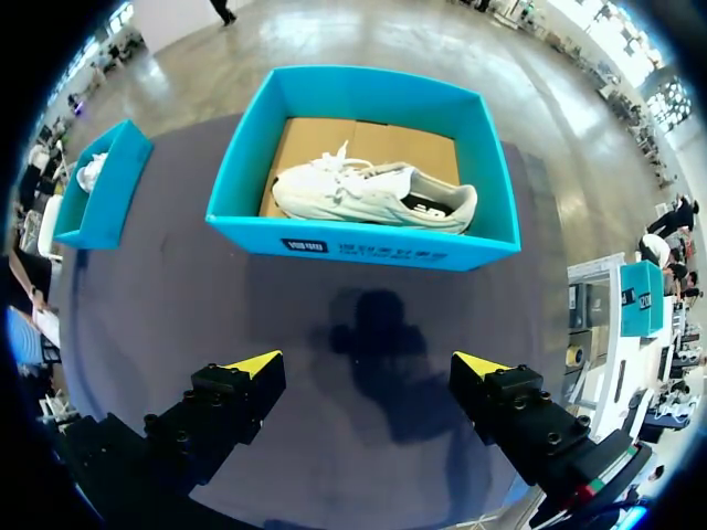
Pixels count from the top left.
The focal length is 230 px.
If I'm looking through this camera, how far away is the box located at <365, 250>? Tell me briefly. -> Close to 28.9cm.
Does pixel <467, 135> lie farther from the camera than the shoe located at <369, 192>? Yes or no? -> Yes.
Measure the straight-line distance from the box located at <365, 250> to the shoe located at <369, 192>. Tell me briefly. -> Estimated: 7.1cm.
